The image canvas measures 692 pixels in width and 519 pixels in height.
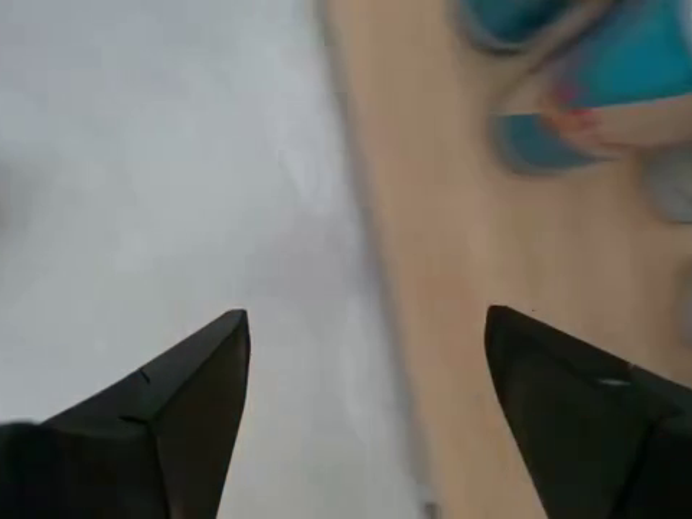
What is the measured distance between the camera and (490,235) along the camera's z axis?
9.88 inches

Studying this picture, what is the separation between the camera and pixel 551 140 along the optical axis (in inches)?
8.45

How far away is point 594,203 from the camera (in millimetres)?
253

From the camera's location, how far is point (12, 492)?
34 mm

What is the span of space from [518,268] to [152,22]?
26.1 cm

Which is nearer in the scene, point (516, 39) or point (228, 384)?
point (228, 384)

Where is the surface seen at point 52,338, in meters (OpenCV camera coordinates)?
(-0.185, 0.049, 0.282)

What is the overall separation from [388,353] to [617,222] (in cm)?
14.8

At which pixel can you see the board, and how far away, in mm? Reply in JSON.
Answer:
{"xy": [541, 289], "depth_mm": 253}

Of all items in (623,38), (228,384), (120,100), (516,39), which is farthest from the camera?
(120,100)

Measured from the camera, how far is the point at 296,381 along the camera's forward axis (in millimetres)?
293

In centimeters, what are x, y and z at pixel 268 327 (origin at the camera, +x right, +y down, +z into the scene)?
(-4.9, 4.3, 29.0)

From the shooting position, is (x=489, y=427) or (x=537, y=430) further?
(x=489, y=427)

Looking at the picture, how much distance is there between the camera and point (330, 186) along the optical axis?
0.289m

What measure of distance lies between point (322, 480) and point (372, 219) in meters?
0.169

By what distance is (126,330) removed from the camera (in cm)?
28.5

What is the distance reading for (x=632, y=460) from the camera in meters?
0.067

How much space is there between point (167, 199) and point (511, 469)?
0.825 ft
